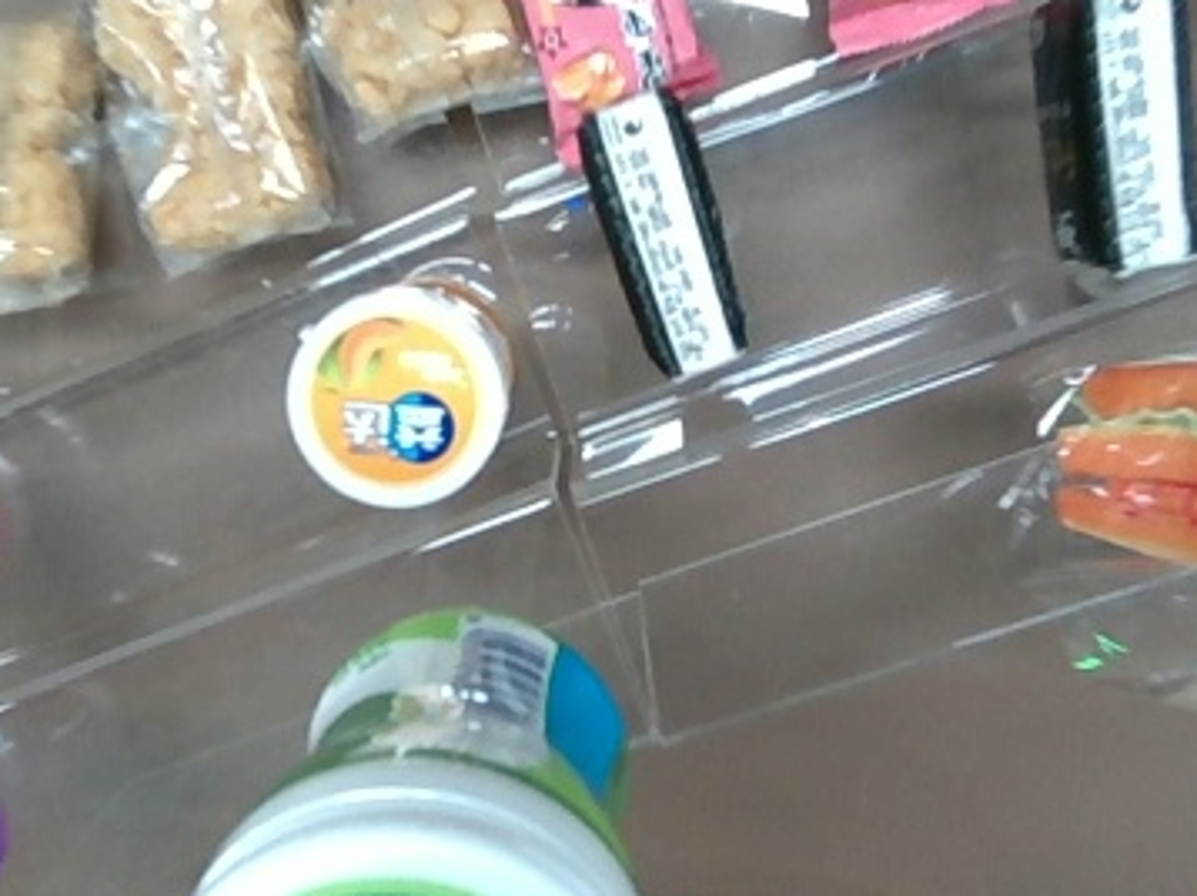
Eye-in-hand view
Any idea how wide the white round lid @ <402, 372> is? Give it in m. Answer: 0.056 m
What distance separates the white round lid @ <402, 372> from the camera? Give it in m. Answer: 0.323 m
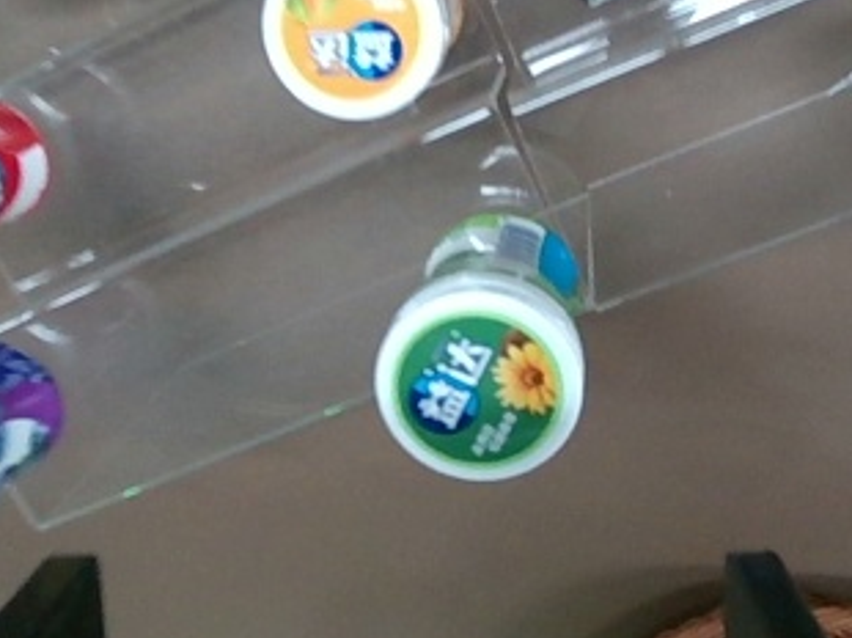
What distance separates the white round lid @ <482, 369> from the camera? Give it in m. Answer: 0.277 m
